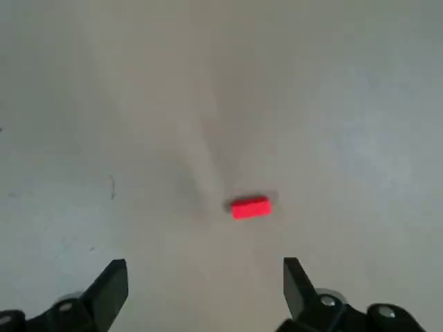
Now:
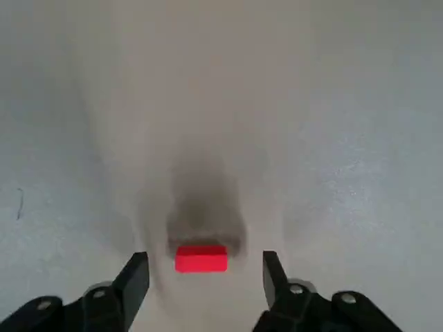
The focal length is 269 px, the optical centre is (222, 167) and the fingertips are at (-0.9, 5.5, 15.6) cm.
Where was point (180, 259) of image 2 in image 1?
[235, 209]
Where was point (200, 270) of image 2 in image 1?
[251, 215]
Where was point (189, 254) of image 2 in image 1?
[240, 205]
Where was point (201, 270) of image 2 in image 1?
[252, 215]
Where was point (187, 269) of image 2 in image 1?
[241, 216]
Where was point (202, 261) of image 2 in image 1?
[252, 208]
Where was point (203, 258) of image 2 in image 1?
[253, 206]
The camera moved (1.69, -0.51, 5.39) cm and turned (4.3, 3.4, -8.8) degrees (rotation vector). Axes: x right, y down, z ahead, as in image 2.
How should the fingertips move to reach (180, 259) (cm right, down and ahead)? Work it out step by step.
Same point in image 1: (235, 209)
Lens distortion: small
Without the rotation = (235, 209) rotated by (-4.3, -3.4, 8.8) degrees = (211, 230)
Parallax in x = 211 - 180 = 31 px
Pixels from centre = 211 - 222 = -11 px
Depth = (focal length · move right - pixels from centre · move ahead) / parallax = (269 · 1.69 - (-11) · 5.39) / 31 = (454.61 - (-59.29)) / 31 = 513.9 / 31 = 16.6 cm
Right of the camera = (x - centre x) · depth / focal length = (180 - 222) · 16.6 / 269 = -2.6 cm
Down from the camera = (y - centre y) · depth / focal length = (259 - 167) · 16.6 / 269 = 5.7 cm
Offset = (right, down, depth) - fingertips = (-2.6, 5.7, 16.6) - (-0.9, 5.5, 15.6) = (-1.7, 0.2, 1.0) cm
Between the fingers? maybe
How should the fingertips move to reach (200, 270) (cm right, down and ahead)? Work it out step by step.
Same point in image 1: (251, 215)
Lens distortion: small
Without the rotation = (251, 215) rotated by (-4.3, -3.4, 8.8) degrees = (226, 239)
Parallax in y = 239 - 270 = -31 px
Pixels from centre = 239 - 167 = 72 px
Depth = (focal length · move down - pixels from centre · move ahead) / parallax = (269 · (-0.51) - 72 · 5.39) / (-31) = (-137.19 - 388.08) / (-31) = -525.27 / (-31) = 16.9 cm
Right of the camera = (x - centre x) · depth / focal length = (200 - 222) · 16.9 / 269 = -1.4 cm
Down from the camera = (y - centre y) · depth / focal length = (270 - 167) · 16.9 / 269 = 6.5 cm
Offset = (right, down, depth) - fingertips = (-1.4, 6.5, 16.9) - (-0.9, 5.5, 15.6) = (-0.5, 1.0, 1.3) cm
Between the fingers? maybe
